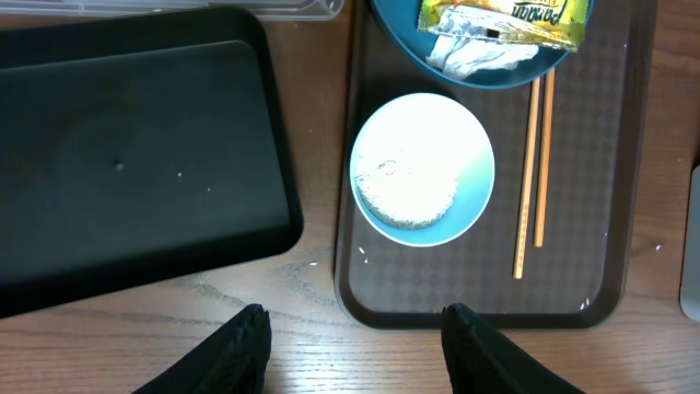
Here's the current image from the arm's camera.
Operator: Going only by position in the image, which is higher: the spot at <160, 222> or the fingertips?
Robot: The spot at <160, 222> is higher in the image.
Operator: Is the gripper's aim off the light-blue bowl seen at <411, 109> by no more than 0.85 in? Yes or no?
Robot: no
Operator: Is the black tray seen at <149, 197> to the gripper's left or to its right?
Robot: Looks like left.
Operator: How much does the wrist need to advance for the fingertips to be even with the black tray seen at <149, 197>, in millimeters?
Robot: Around 183 mm to go.
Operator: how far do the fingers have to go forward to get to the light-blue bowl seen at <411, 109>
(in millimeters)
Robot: The light-blue bowl seen at <411, 109> is 216 mm ahead.
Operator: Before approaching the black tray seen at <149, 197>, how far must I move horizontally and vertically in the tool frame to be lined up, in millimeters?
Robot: To center the black tray seen at <149, 197> on the tool axis, the gripper moves 163 mm left and 52 mm down.
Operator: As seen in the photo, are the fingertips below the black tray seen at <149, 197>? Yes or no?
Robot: Yes.
